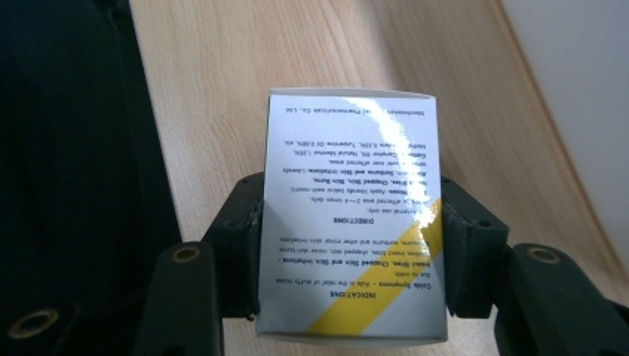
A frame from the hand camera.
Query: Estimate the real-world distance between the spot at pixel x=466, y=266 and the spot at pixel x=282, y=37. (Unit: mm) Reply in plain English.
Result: A straight line from the spot at pixel x=466, y=266 to the spot at pixel x=282, y=37 would be 124 millimetres long.
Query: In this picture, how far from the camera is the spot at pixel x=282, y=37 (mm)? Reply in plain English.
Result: The spot at pixel x=282, y=37 appears at a camera distance of 148 millimetres.
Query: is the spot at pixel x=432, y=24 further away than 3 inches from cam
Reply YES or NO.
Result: YES
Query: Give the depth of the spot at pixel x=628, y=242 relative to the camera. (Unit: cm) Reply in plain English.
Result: From the viewpoint of this photo, the spot at pixel x=628, y=242 is 12.7 centimetres away.
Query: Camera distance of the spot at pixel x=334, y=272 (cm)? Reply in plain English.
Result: The distance between the lens and the spot at pixel x=334, y=272 is 7.2 centimetres.
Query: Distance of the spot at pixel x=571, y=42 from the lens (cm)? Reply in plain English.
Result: The range from the camera to the spot at pixel x=571, y=42 is 14.3 centimetres.
